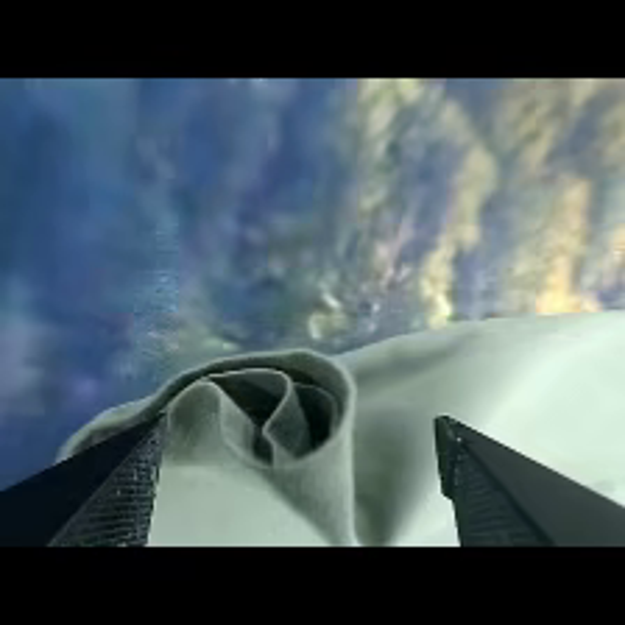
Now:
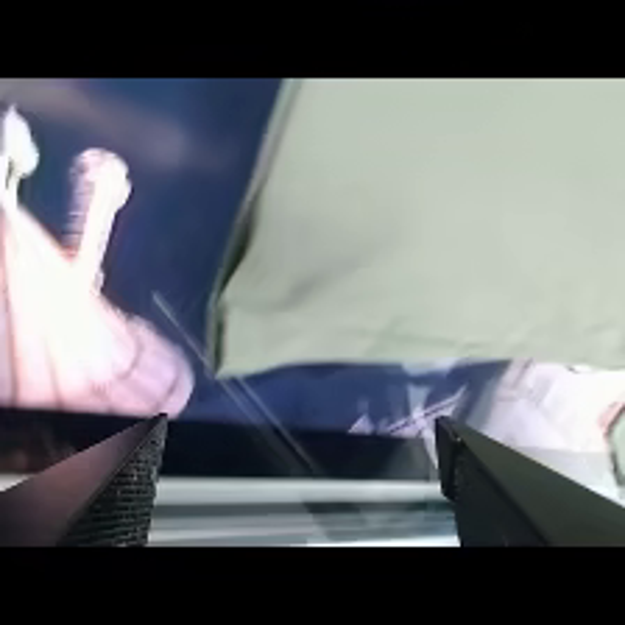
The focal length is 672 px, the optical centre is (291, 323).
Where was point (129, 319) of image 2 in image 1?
out of view
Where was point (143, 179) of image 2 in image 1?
out of view
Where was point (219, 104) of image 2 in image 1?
out of view
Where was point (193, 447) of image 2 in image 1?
out of view
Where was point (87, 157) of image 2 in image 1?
out of view
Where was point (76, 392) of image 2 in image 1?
out of view
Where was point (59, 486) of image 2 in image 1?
on the gripper
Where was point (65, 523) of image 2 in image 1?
on the gripper
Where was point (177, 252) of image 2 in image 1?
out of view
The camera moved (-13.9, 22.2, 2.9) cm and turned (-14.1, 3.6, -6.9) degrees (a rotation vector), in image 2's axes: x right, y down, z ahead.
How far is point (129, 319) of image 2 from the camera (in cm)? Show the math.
Same point in image 1: out of view, so can't triangulate
Estimated depth ~ 25.4 cm
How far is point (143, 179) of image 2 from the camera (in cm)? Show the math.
Same point in image 1: out of view, so can't triangulate
Estimated depth ~ 23.0 cm
